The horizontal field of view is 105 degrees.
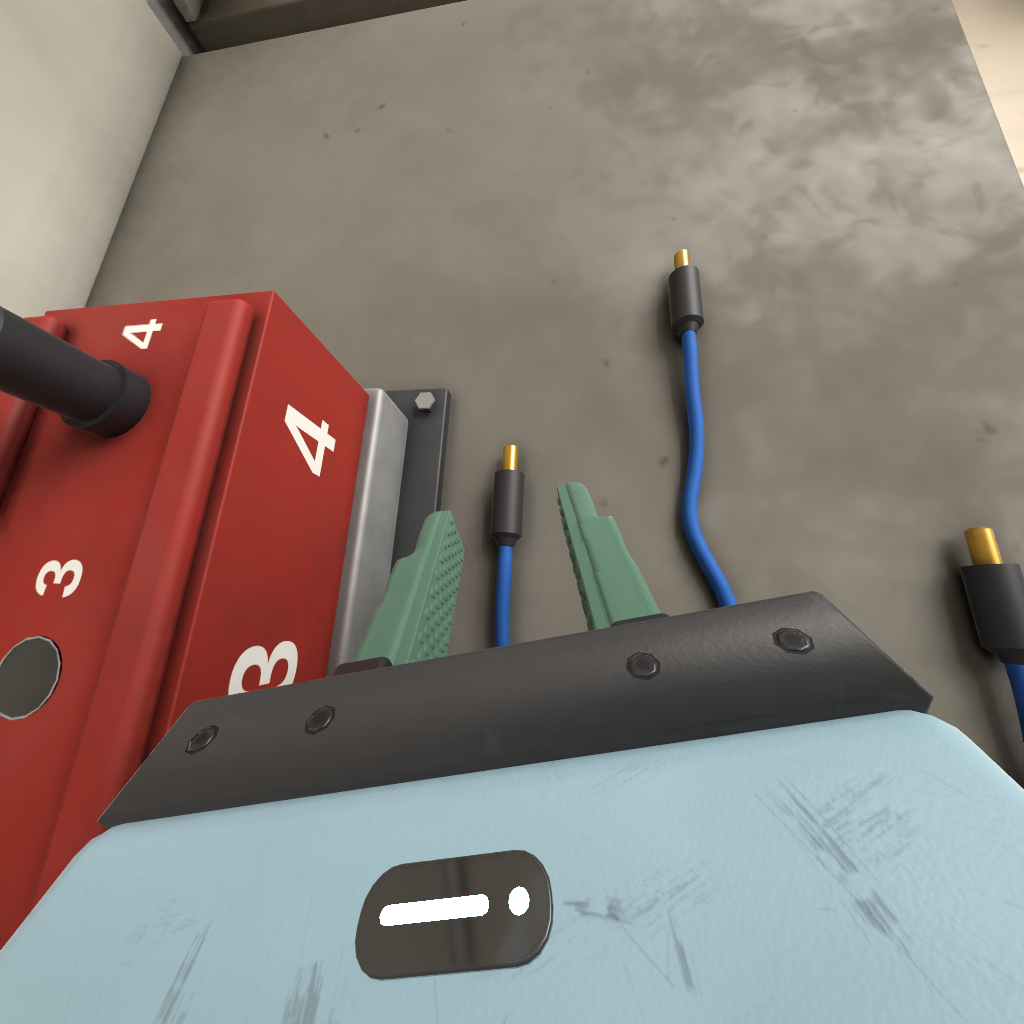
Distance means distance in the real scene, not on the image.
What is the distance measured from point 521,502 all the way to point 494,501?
1.3 centimetres

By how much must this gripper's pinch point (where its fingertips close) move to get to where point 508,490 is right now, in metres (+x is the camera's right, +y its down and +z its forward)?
(0.000, -0.014, 0.039)

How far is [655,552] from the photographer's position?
0.189 meters

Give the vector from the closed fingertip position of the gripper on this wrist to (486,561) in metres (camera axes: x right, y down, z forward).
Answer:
(-0.012, 0.023, 0.047)

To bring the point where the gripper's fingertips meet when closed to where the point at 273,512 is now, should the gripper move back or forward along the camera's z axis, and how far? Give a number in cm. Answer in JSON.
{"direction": "back", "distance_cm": 2.6}

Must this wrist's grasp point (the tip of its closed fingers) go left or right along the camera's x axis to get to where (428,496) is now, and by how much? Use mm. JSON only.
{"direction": "left", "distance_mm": 43}

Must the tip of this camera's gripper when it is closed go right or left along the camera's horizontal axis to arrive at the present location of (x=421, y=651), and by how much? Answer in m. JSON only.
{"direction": "left", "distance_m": 0.020}

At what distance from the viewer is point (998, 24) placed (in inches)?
48.26

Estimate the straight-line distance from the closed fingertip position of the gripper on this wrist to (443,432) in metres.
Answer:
0.086

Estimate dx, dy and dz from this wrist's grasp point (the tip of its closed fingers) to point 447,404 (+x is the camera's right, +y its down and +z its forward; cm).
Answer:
(-3.5, -6.4, 6.8)

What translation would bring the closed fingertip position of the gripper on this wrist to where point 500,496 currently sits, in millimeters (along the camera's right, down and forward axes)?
(-4, -11, 39)

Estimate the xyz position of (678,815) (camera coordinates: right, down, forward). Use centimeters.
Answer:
(1.7, 3.1, 3.9)

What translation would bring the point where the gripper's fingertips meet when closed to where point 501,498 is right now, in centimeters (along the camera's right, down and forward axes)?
(-0.4, -1.0, 3.8)

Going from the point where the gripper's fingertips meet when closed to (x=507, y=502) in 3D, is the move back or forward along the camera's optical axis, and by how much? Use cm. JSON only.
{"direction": "forward", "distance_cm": 3.7}

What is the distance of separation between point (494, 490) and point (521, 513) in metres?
0.018

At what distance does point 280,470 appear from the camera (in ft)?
0.424

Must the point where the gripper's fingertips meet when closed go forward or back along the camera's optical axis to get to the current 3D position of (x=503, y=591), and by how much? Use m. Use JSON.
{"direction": "forward", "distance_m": 0.031}

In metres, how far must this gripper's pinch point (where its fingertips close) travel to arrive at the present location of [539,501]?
0.055

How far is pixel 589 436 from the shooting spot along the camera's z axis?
0.210 m

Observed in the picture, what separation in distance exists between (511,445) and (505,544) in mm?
52
